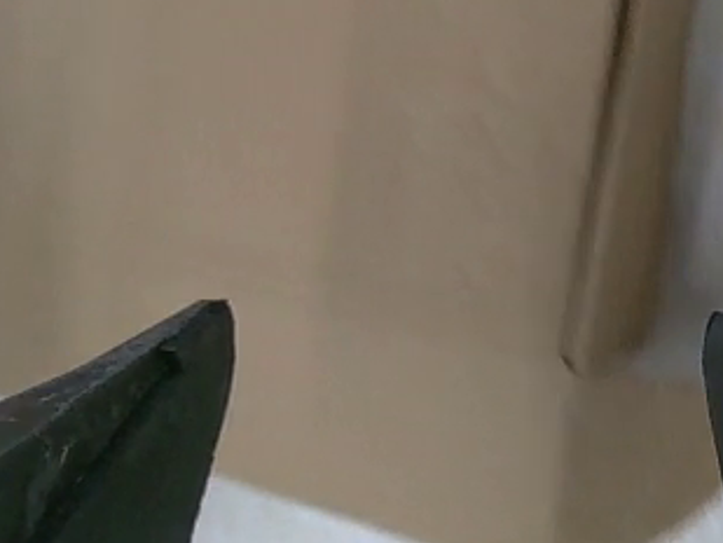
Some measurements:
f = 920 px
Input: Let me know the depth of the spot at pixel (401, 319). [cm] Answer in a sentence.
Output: From where the picture was taken, the spot at pixel (401, 319) is about 25.1 centimetres away.
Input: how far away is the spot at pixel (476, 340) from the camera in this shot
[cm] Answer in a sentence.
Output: The spot at pixel (476, 340) lies at roughly 23.9 centimetres from the camera.
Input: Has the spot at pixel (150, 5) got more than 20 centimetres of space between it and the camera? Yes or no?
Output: Yes
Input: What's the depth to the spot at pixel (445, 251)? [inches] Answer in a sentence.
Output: The z-distance from the camera to the spot at pixel (445, 251) is 9.6 inches.
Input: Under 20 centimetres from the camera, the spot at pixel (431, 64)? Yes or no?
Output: No
